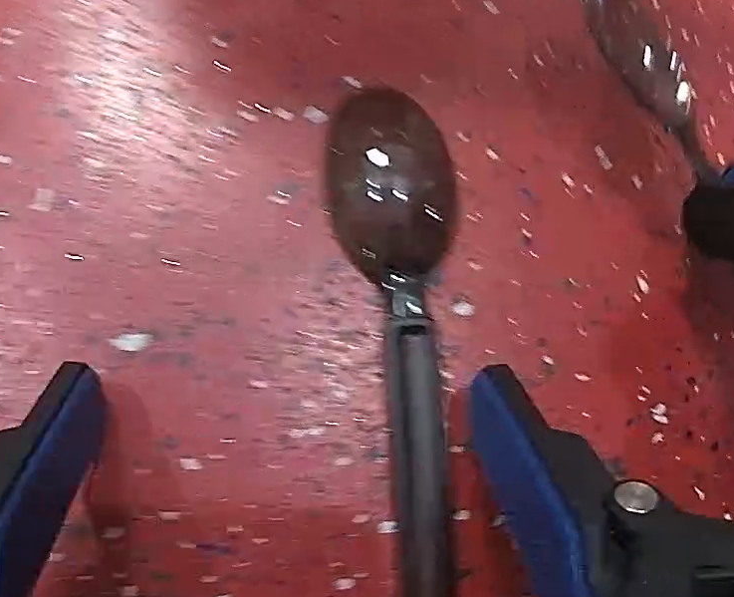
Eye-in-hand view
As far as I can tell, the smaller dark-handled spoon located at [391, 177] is 13.6 cm from the camera.
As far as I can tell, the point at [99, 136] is 13.8 cm from the camera.
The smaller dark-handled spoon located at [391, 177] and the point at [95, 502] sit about 9.6 cm from each other.
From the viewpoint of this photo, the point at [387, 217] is 13.4 cm away.
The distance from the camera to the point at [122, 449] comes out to 11.9 cm.
